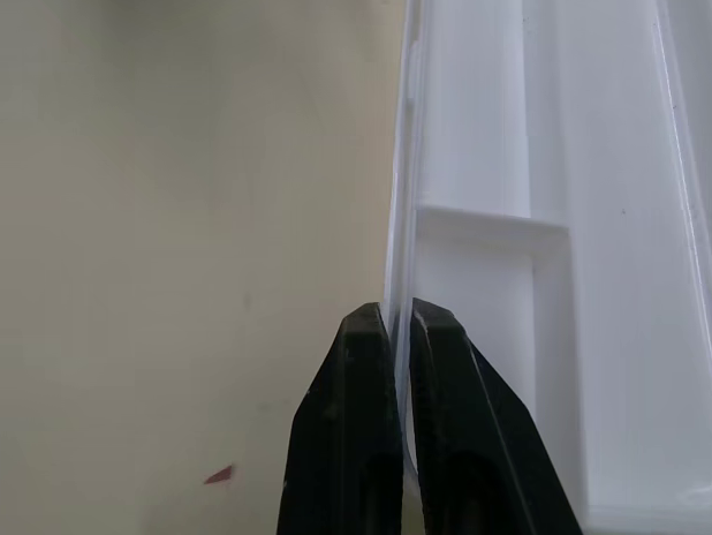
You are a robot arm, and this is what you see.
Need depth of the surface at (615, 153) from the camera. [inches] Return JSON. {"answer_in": 5.3}
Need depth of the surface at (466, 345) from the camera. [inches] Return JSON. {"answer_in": 2.9}
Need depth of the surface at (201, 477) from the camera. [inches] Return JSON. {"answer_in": 4.4}
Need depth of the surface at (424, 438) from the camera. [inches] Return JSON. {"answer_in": 2.7}
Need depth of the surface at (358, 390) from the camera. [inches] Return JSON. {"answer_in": 2.6}
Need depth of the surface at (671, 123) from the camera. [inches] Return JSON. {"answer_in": 5.6}
